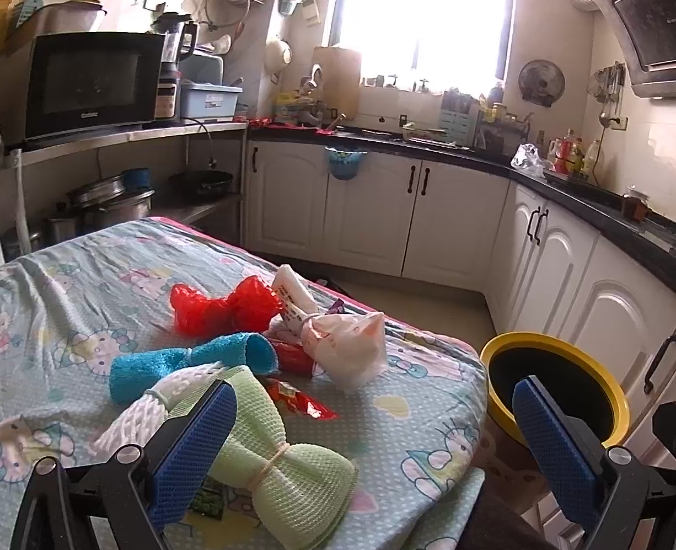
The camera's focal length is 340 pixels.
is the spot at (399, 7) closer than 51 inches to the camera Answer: No.
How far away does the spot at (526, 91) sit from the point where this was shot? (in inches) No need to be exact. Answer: 62 inches.
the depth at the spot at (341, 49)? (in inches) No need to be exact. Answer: 68 inches.
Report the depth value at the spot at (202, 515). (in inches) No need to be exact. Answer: 7 inches.
